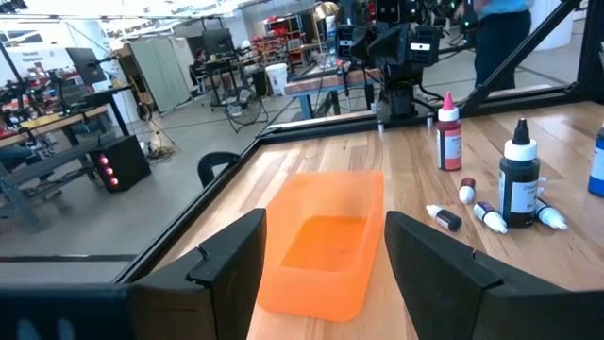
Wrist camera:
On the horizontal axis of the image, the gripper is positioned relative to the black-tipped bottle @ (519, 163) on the left.
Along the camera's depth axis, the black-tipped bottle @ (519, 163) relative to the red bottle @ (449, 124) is closer.
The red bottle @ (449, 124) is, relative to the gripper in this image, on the right.
